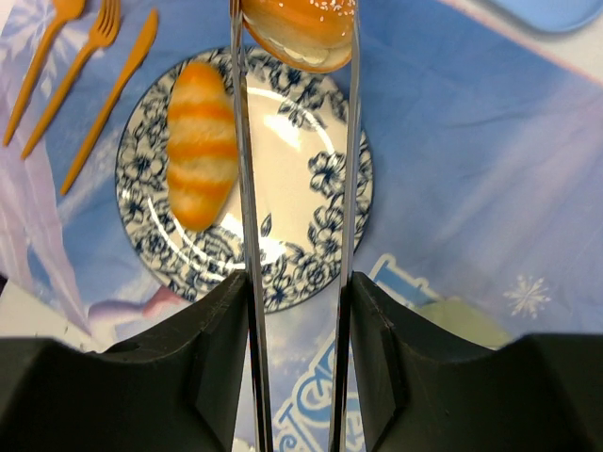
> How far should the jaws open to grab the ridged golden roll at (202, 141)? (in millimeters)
52 mm
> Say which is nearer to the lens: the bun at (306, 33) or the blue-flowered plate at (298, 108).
The bun
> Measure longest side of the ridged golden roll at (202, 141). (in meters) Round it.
0.13 m
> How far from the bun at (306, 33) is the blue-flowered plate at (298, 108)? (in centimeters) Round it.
11 cm
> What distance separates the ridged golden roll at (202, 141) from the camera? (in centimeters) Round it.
27 cm
